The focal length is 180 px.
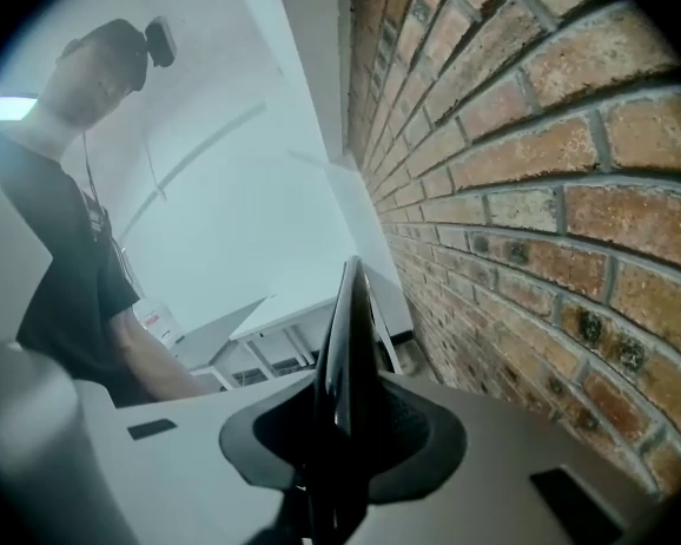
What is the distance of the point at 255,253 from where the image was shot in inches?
48.04

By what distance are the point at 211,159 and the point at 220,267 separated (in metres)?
0.836

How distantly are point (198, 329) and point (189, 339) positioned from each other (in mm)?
178

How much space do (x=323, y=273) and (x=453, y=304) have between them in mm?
907

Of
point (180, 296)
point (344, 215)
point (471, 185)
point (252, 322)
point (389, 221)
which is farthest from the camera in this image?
point (180, 296)

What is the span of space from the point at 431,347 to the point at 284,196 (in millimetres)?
1276

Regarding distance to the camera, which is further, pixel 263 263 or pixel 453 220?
pixel 263 263

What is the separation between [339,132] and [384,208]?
405 millimetres

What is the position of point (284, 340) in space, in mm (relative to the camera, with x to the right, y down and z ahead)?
(-490, 586, 1441)

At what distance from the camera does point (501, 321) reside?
237mm

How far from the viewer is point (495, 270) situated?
0.745 ft

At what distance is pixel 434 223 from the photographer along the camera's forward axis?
388 mm

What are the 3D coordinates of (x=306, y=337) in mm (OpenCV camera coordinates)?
(-292, 564, 1457)

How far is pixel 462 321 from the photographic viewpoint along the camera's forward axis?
15.66 inches

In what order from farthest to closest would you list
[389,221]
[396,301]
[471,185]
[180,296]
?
1. [180,296]
2. [396,301]
3. [389,221]
4. [471,185]

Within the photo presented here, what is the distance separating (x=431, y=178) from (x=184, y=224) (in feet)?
5.648

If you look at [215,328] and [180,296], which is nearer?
[215,328]

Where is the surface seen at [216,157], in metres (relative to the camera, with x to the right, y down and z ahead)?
(-0.929, -0.869, 1.052)

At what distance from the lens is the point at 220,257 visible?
4.077 feet

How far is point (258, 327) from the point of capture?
2.712ft

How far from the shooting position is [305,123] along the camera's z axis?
0.975 m

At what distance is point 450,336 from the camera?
1.682 feet

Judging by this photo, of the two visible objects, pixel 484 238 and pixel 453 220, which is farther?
pixel 453 220
